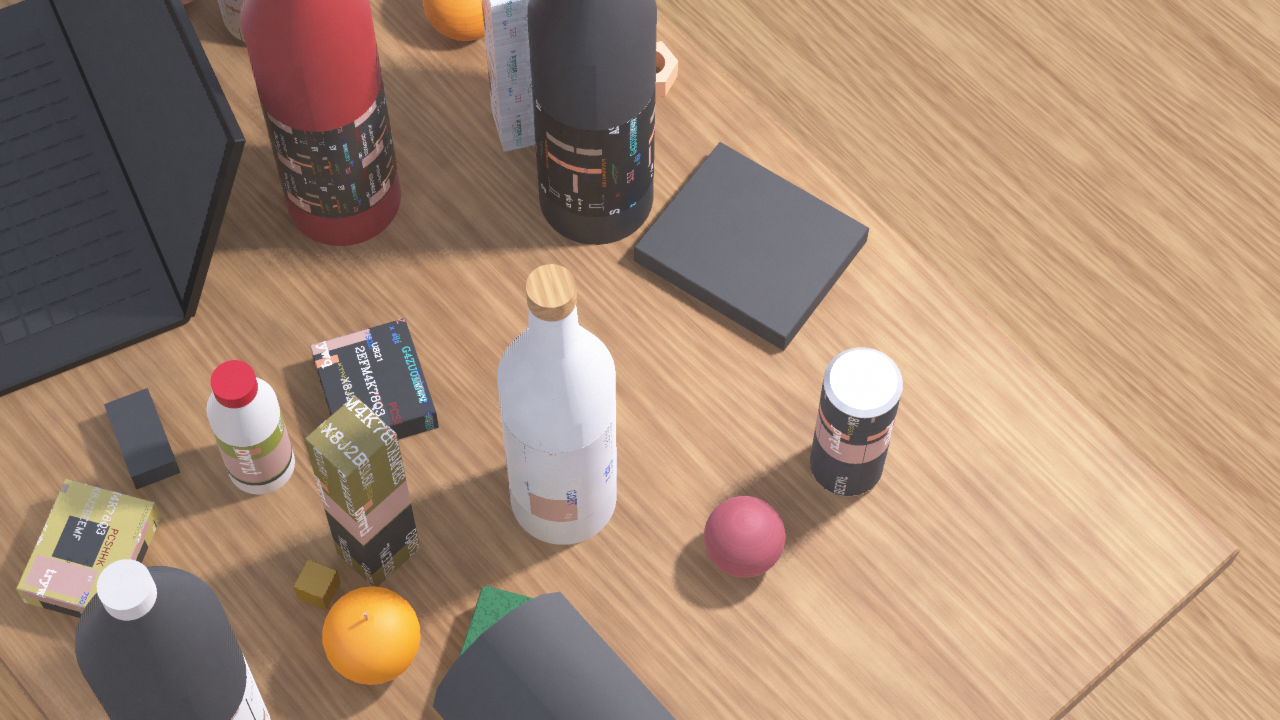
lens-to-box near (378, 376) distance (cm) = 161
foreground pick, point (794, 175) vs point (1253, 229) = point (794, 175)
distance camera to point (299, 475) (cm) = 161
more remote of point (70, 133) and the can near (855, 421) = point (70, 133)
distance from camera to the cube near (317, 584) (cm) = 154
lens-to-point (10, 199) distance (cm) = 170
